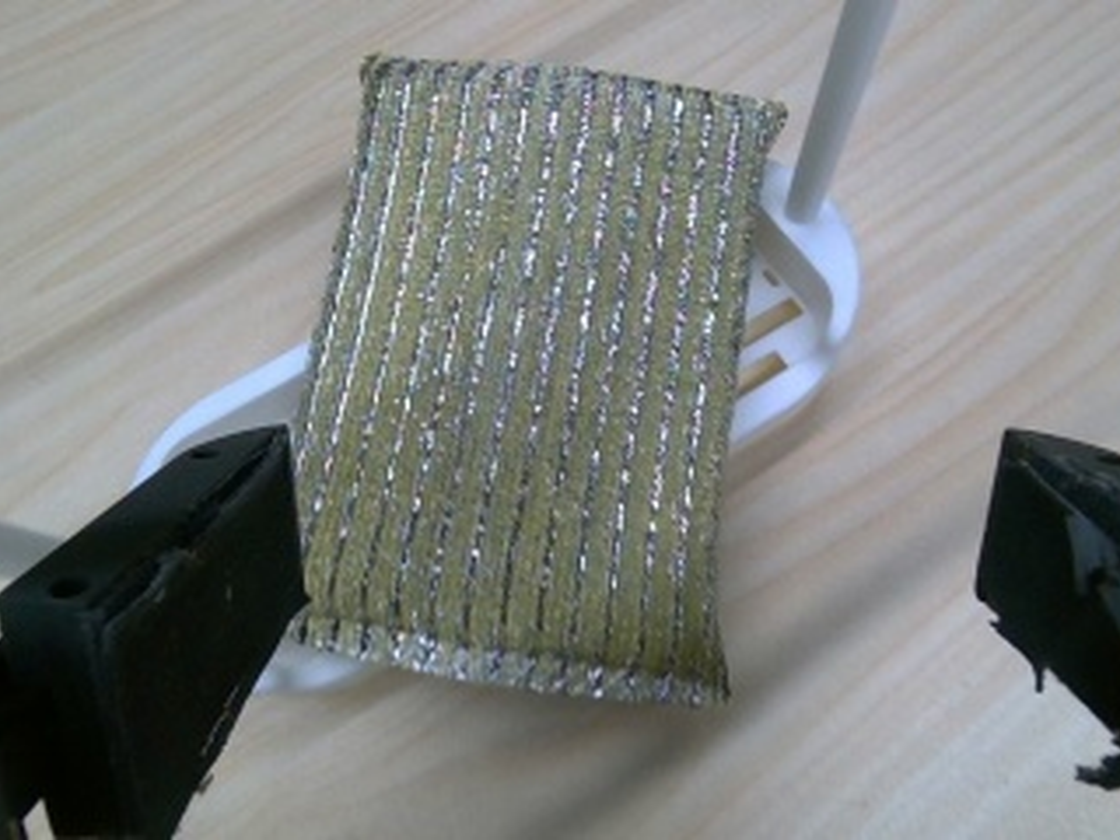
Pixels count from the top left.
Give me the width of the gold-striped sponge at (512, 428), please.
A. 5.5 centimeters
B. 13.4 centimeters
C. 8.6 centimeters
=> C
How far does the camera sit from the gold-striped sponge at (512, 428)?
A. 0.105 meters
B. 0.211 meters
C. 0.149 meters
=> C
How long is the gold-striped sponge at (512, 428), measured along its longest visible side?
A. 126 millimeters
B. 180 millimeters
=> A
